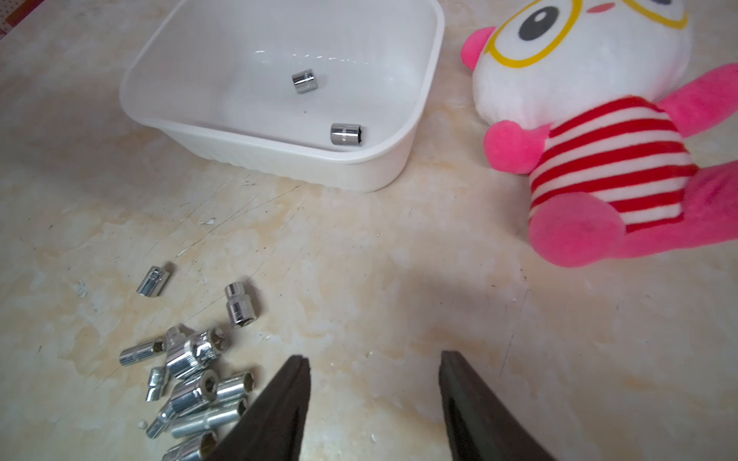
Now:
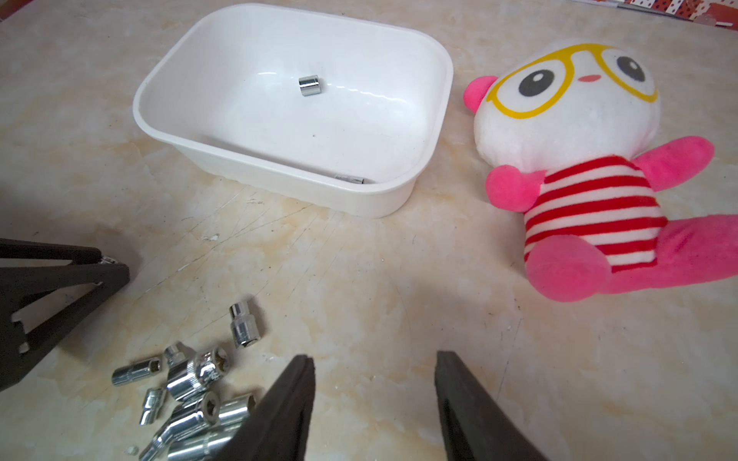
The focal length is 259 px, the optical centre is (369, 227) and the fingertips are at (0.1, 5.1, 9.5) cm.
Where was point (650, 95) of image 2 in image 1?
[678, 20]
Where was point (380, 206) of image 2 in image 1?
[372, 178]
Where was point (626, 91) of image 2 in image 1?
[646, 18]
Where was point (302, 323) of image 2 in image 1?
[297, 302]
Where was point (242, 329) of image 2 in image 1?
[237, 309]
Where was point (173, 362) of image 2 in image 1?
[174, 342]
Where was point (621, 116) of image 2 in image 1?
[640, 48]
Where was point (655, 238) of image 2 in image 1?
[681, 189]
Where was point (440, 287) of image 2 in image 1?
[439, 260]
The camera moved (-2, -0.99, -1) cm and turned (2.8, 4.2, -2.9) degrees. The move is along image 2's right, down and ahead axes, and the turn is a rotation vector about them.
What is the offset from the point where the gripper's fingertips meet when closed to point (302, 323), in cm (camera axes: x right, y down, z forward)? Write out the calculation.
Match in image 1: (297, 302)
Lens distortion: small
Without the rotation = (297, 302) rotated by (-2.8, -4.2, 2.9) degrees = (271, 314)
Parallax in x = 271 - 302 = -31 px
Pixels from centre = 271 - 369 = -98 px
Depth = (focal length × move right - pixels from centre × move ahead) / parallax = (259 × (-2) - (-98) × (-1)) / (-31) = (-518 - 98) / (-31) = -616 / (-31) = 19.9 cm
Right of the camera ≈ -5.2 cm
Down from the camera ≈ 6.9 cm
Offset = (right, down, depth) - fingertips = (-5.2, 6.9, 19.9) - (0.1, 5.1, 9.5) = (-5.3, 1.8, 10.4) cm
Between the fingers? no
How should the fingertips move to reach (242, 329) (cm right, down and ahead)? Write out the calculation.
Match in image 1: (237, 309)
Lens distortion: small
Without the rotation = (237, 309) rotated by (-2.8, -4.2, 2.9) degrees = (205, 319)
Parallax in x = 205 - 242 = -37 px
Pixels from centre = 205 - 369 = -164 px
Depth = (focal length × move right - pixels from centre × move ahead) / parallax = (259 × (-2) - (-164) × (-1)) / (-37) = (-518 - 164) / (-37) = -682 / (-37) = 18.4 cm
Right of the camera ≈ -9.1 cm
Down from the camera ≈ 6.8 cm
Offset = (right, down, depth) - fingertips = (-9.1, 6.8, 18.4) - (0.1, 5.1, 9.5) = (-9.2, 1.7, 8.9) cm
Between the fingers? no
